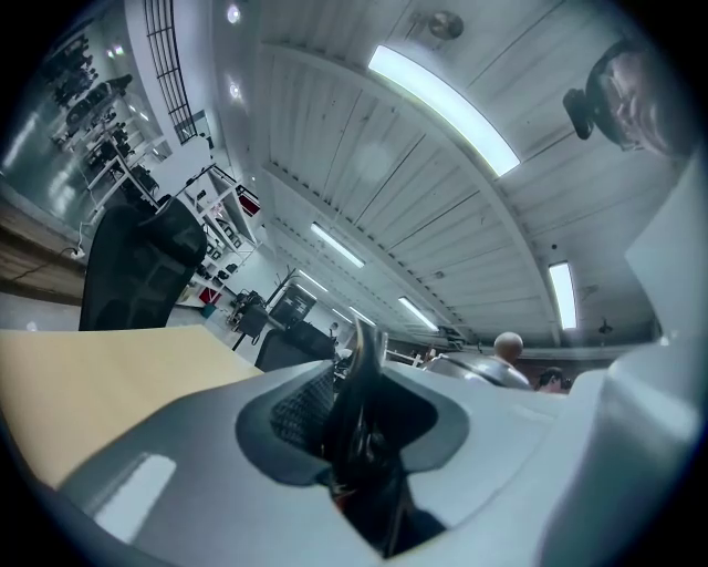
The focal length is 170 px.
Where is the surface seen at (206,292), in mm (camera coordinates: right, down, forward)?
(-2678, 167, 2492)

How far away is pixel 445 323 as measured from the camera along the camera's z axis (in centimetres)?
312.3

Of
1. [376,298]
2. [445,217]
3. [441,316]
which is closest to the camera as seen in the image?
[445,217]

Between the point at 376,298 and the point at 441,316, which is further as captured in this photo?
the point at 376,298

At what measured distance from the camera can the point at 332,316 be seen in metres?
4.986

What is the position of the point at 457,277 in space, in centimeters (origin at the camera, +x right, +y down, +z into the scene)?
(142.4, -8.7, 207.2)

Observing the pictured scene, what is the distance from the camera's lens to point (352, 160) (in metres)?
1.528

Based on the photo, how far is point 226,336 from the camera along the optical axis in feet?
8.360

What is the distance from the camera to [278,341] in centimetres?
81.5

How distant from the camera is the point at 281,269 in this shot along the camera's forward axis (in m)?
4.481

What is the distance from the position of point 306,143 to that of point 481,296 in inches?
118.82

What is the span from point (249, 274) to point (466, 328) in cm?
537.7

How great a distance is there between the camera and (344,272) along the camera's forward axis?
4018 mm

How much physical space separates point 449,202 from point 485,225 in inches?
16.03

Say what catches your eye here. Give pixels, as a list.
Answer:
- kettle [482, 370]

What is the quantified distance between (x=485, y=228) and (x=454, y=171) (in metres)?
0.632

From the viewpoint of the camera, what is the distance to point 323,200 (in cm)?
230.3

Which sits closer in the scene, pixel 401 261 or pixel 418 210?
pixel 418 210
